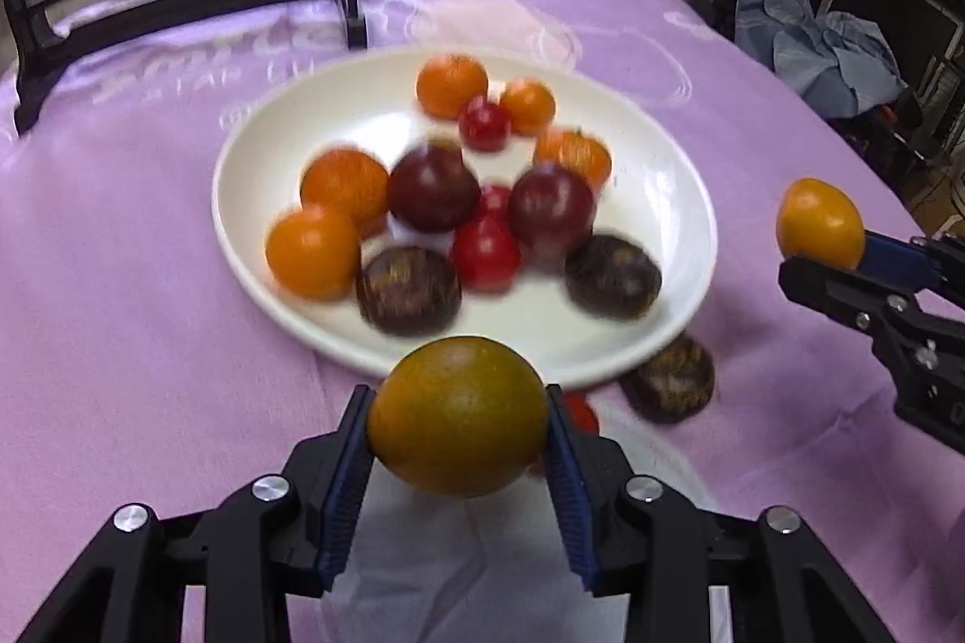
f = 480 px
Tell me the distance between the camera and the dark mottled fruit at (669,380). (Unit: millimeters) From the viewpoint of this photo, the dark mottled fruit at (669,380) is 174 millimeters away.
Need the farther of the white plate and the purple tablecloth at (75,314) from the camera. Of the white plate and the purple tablecloth, the more distant from the viewpoint is the white plate.
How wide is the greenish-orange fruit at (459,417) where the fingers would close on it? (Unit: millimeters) The real width of the greenish-orange fruit at (459,417) is roughly 39 millimeters.
